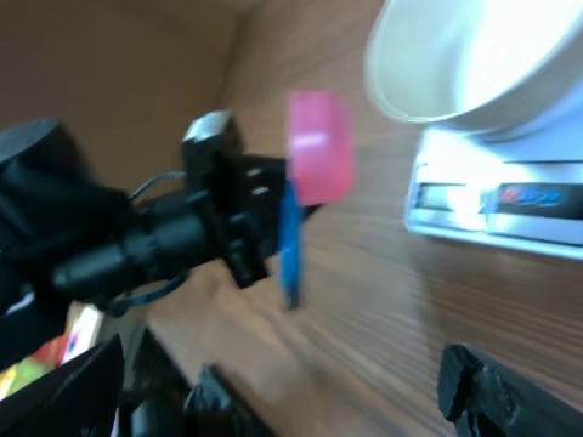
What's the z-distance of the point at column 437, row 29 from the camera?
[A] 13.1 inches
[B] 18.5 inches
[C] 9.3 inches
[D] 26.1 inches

A

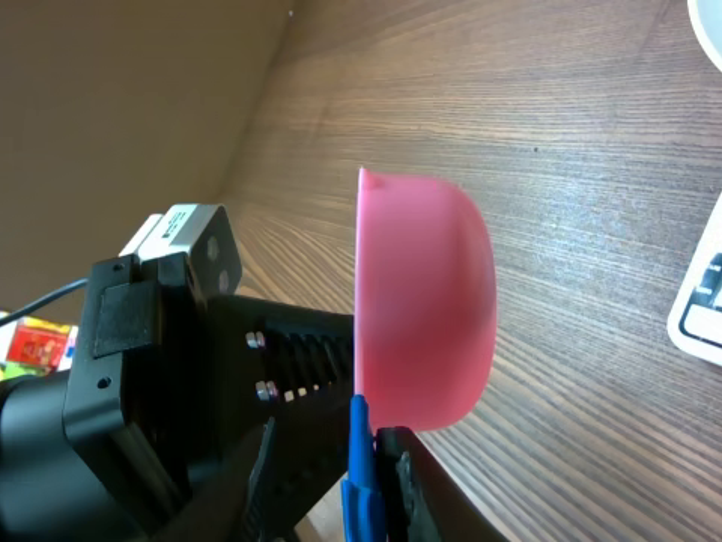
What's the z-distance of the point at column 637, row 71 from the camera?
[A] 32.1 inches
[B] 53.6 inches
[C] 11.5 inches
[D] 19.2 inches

C

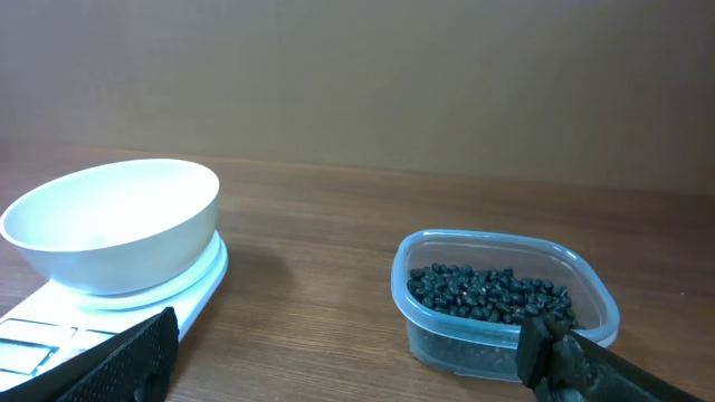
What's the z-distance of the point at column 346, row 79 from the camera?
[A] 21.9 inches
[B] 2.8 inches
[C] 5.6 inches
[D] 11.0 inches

A

